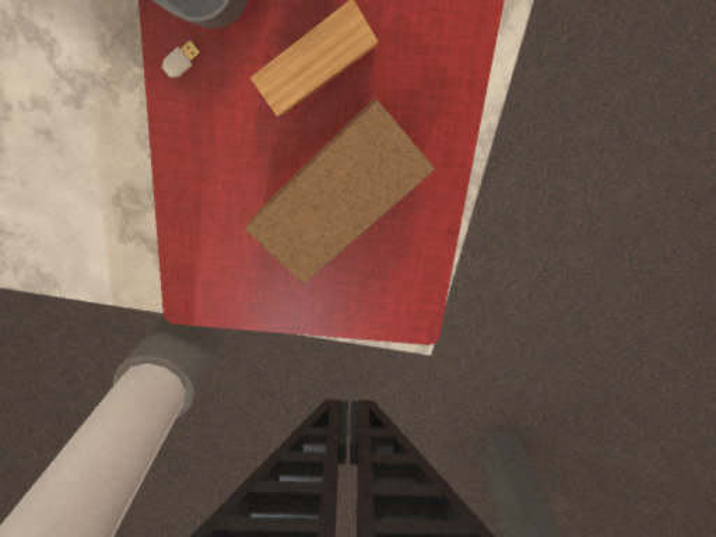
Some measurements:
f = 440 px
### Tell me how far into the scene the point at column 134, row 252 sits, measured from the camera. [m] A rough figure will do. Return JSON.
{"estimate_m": 0.46}

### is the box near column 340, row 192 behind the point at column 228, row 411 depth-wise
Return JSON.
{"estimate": false}

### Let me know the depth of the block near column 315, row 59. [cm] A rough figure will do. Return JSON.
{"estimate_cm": 35}

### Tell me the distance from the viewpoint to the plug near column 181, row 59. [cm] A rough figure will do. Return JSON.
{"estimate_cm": 38}

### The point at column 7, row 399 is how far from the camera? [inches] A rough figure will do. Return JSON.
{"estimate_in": 61}

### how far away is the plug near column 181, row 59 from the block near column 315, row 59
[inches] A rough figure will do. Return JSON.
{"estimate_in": 5}

